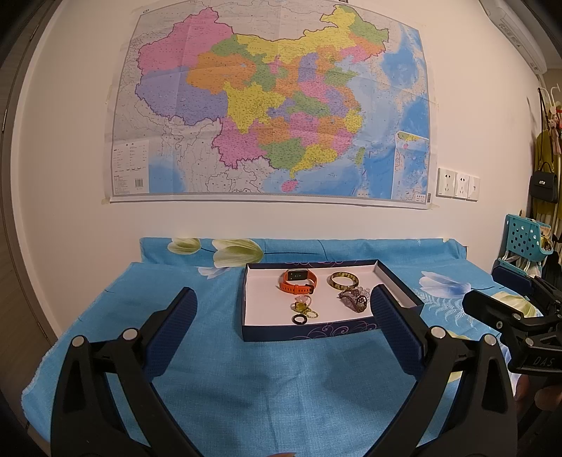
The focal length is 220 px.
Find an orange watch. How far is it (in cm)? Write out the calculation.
Position in the image: (297, 273)
Edge pixels: (279, 281), (317, 281)
Size in the image = 317 - 279 = 38 px
Physical size: about 7.5 cm
Distance = focal length * physical size / size in the image = 220 * 7.5 / 38 = 43.4 cm
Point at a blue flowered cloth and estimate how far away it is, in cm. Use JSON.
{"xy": [325, 396], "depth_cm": 18.3}
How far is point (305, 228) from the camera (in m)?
0.530
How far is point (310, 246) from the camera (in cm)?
52.2
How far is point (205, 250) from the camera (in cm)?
49.9
